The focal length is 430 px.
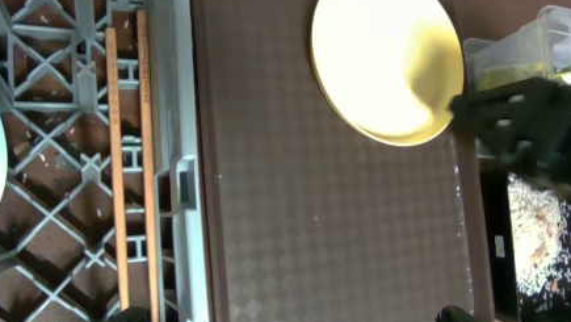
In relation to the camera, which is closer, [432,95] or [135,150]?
[135,150]

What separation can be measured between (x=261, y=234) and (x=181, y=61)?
0.168 meters

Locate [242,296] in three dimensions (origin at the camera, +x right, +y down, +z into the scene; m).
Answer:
(-0.036, 0.113, 0.351)

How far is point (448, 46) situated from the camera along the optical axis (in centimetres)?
47.2

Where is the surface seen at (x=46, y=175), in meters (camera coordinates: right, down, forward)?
(-0.168, 0.010, 0.299)

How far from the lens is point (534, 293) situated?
19.34 inches

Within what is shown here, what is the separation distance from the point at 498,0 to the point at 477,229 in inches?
11.46

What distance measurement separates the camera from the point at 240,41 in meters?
0.384

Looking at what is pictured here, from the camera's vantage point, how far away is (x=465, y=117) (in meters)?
0.363

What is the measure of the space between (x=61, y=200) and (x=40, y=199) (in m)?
0.013

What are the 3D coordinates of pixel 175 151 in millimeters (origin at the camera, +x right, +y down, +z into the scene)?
(-69, -6, 268)

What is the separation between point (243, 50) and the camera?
0.384 m

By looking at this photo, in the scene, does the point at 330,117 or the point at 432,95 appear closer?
the point at 330,117

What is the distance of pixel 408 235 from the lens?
43.0cm

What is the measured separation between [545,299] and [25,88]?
0.572m

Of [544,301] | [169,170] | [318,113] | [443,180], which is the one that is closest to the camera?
[169,170]

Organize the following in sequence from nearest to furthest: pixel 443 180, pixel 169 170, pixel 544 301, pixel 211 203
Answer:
pixel 169 170 < pixel 211 203 < pixel 443 180 < pixel 544 301

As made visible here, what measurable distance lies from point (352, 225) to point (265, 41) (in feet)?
0.621

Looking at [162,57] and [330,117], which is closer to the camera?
[162,57]

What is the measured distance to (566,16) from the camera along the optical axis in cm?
42.8

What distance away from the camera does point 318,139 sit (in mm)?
403

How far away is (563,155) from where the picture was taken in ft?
1.011

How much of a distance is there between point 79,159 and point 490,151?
0.309 m
